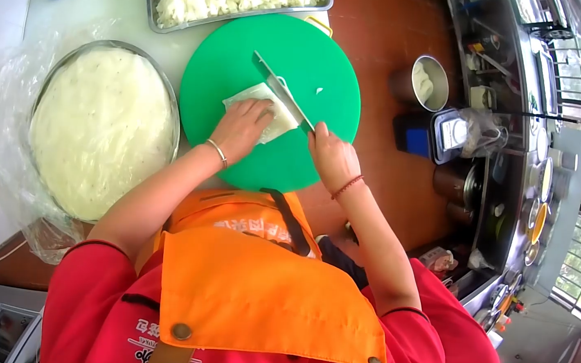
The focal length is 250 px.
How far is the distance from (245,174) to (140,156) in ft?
0.755

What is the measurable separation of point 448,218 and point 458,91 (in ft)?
3.432

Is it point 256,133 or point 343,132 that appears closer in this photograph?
point 256,133

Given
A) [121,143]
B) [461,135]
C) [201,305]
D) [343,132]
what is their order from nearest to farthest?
1. [201,305]
2. [121,143]
3. [343,132]
4. [461,135]

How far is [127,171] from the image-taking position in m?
0.432

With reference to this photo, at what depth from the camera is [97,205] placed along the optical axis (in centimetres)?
41.2

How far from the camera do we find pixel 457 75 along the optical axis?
5.179 feet

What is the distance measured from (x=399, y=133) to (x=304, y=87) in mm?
1219

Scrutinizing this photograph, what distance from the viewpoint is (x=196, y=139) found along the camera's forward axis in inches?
19.79

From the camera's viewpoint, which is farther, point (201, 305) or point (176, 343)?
point (201, 305)

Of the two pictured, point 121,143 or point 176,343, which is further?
point 121,143

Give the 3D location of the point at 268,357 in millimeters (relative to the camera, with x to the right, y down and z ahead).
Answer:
(-14, 140, 164)

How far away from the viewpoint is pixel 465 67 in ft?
4.943

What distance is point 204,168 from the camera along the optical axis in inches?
15.97

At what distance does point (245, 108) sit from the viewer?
0.447m

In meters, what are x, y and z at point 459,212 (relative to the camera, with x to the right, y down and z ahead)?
(1.370, 0.252, 1.690)

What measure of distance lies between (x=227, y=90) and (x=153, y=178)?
24.9 centimetres

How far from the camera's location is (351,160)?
439 mm

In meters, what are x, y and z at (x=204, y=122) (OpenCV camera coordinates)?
(-0.180, -0.123, 0.496)

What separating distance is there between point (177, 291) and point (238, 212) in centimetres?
23.6

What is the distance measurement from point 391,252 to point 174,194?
0.357 metres

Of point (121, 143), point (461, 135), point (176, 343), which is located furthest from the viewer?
point (461, 135)

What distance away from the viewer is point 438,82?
1347 mm
